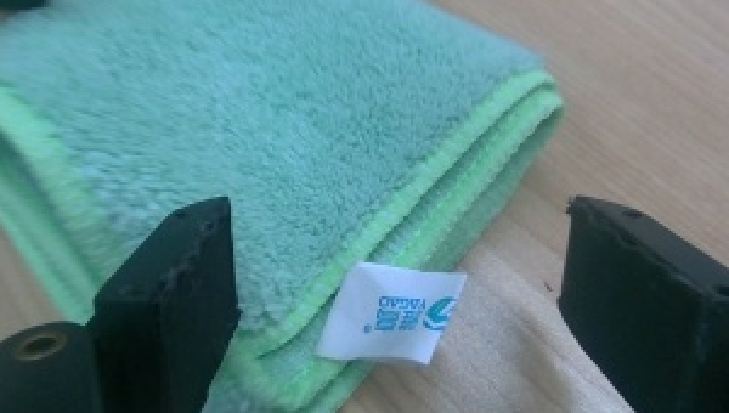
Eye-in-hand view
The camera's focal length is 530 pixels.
Of the surface at (513, 100) and the surface at (633, 81), nearest the camera position is the surface at (513, 100).
The surface at (409, 343) sits 11.5 cm from the camera.
Measured point to point, the surface at (499, 115) and the surface at (95, 368) are 9.9 cm apart.
